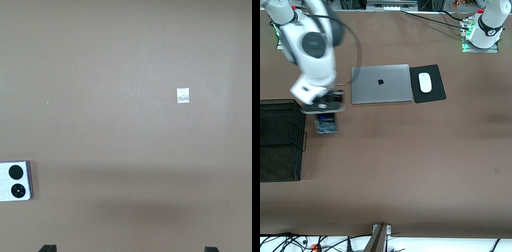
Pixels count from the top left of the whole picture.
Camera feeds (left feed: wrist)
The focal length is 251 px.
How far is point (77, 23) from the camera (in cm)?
49.1
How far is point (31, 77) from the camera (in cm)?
50.7
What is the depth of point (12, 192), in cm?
52.5
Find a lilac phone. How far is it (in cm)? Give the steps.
Position in the image: (12, 180)
Edges: (10, 162), (14, 200)
Size in pixels = sqrt((14 - 10)^2 + (200 - 162)^2) = 38 px
Physical size: about 8.3 cm
Depth = focal length * physical size / size in pixels = 251 * 8.3 / 38 = 54.8 cm
